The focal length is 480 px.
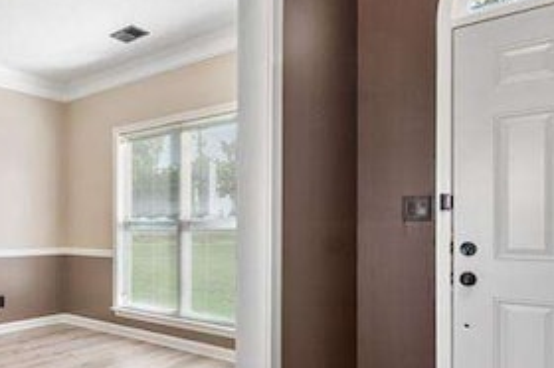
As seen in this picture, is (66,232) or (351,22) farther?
(66,232)

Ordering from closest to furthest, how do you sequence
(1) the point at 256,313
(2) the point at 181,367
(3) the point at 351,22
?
1. (1) the point at 256,313
2. (3) the point at 351,22
3. (2) the point at 181,367

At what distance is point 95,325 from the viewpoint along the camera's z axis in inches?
191

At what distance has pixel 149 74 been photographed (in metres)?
4.71

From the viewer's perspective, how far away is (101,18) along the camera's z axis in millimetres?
3812

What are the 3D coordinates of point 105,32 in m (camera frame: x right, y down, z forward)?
(-1.53, -1.31, 4.09)

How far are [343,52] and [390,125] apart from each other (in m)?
0.45

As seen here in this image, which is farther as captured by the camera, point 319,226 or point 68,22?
point 68,22

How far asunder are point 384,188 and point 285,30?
3.35 ft

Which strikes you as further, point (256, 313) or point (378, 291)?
point (378, 291)

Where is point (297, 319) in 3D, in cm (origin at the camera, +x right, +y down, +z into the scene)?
(7, 58, 202)

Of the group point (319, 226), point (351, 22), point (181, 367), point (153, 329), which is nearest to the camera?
point (319, 226)

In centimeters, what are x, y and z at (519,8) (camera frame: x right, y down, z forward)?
(103, -76, 241)

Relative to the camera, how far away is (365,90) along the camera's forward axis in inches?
107

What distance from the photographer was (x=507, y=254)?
235 cm

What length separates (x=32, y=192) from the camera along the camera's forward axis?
4.96 metres

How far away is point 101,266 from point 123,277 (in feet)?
1.02

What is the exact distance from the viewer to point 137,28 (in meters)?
4.06

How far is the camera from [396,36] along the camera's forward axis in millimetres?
2662

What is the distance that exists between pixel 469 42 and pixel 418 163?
59 centimetres

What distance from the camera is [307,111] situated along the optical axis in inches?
85.6

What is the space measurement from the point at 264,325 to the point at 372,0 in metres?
1.85

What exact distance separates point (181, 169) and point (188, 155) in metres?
0.15
